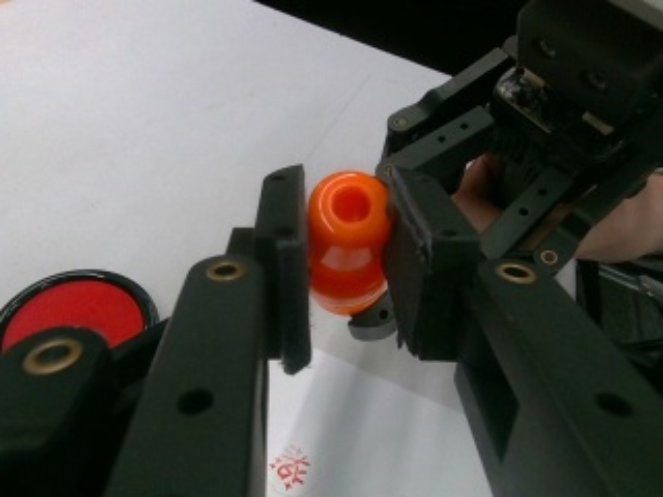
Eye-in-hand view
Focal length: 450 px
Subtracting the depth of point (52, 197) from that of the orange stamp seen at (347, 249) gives -0.150m.
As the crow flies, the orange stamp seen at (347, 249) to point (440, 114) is 0.103m.
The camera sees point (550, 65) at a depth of 0.145m.
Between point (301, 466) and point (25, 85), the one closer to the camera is point (301, 466).
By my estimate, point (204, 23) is 0.419m from the camera.
